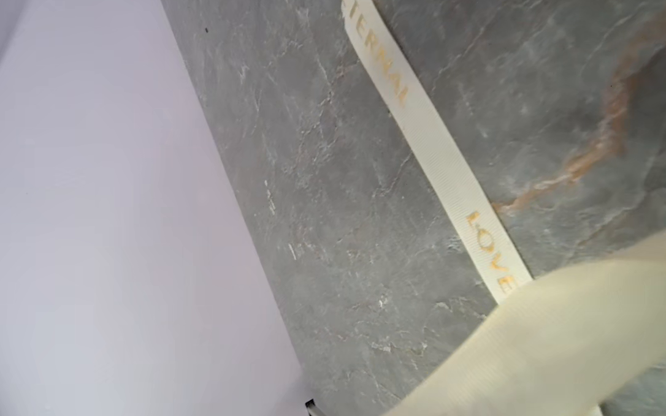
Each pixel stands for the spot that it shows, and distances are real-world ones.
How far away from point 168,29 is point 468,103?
21.48 inches

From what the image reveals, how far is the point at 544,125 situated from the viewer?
0.13m

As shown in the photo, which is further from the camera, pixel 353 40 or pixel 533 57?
pixel 353 40

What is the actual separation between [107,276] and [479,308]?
0.50m

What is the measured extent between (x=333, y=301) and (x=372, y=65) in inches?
8.43

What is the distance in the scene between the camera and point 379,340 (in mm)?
299

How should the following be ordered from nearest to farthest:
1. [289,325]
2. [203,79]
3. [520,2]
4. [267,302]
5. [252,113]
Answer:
1. [520,2]
2. [252,113]
3. [203,79]
4. [289,325]
5. [267,302]

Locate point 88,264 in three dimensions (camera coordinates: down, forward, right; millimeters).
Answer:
(68, 536, -306)

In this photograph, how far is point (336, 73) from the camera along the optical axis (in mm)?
228

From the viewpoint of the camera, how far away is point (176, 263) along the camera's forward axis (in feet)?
1.86

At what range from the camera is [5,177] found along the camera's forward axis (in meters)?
0.52

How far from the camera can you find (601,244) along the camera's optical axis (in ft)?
0.40

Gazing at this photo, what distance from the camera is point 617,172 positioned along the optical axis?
0.11 m

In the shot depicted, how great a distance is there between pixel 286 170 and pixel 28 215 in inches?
14.59

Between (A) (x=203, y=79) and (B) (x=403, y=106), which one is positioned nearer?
(B) (x=403, y=106)

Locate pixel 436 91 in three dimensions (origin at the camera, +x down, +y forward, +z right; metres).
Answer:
(-0.044, 0.166, 0.042)

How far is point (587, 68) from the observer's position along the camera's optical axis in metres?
0.11
